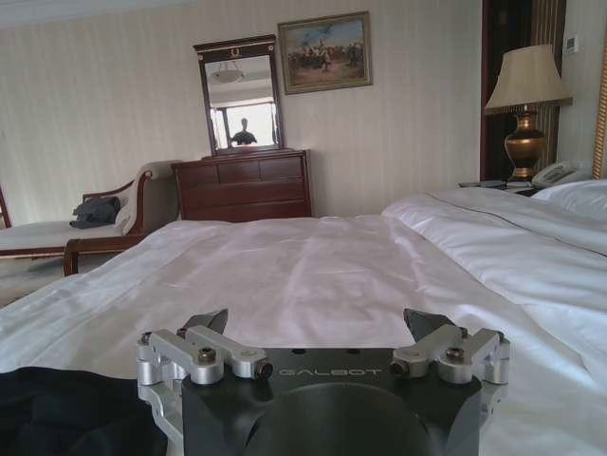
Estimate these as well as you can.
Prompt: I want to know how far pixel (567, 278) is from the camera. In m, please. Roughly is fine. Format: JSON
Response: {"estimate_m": 0.58}

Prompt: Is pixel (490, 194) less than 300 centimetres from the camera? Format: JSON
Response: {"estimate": true}

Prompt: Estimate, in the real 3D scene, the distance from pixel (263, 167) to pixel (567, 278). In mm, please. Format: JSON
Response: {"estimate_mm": 2694}

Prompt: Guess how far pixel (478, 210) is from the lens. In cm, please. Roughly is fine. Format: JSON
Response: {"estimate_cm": 109}

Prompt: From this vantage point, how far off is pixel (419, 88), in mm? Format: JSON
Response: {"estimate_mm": 3303}

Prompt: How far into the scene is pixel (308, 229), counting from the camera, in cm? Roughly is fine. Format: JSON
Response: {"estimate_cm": 140}

